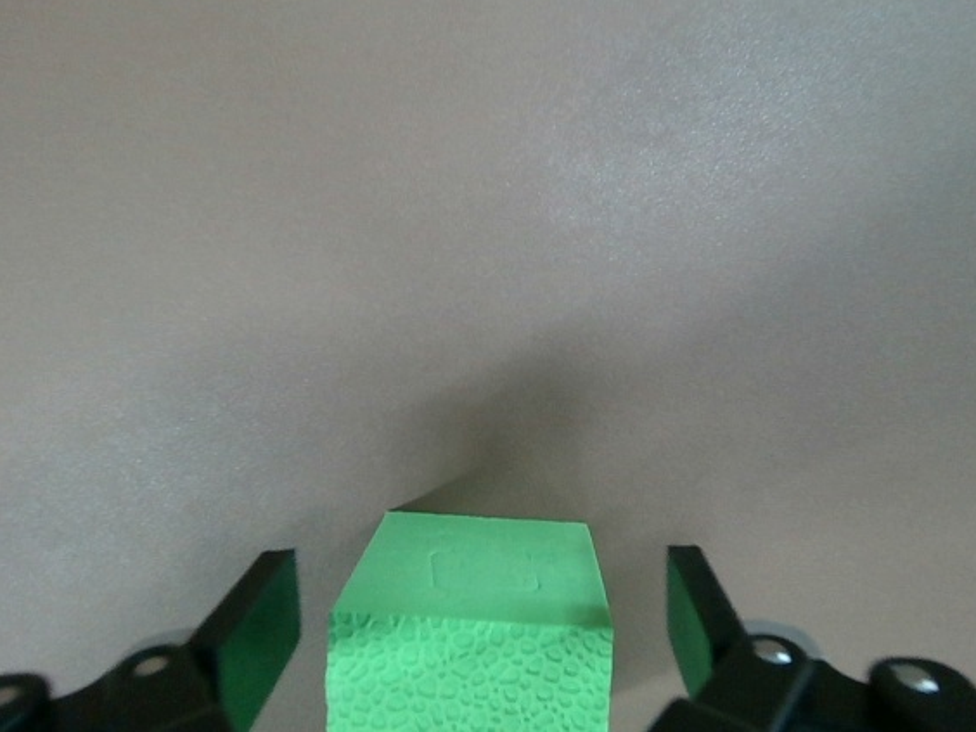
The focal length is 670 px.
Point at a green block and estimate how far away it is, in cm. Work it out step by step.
Pixel: (471, 623)
Endpoints: (331, 622), (610, 622)
Size in pixels = 610 - 331 = 279 px
Real size ≈ 5.8 cm
Distance = focal length × real size / size in pixels = 670 × 5.8 / 279 = 13.9 cm
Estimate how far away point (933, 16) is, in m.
0.192
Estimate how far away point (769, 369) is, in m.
0.197
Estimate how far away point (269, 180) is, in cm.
19.3
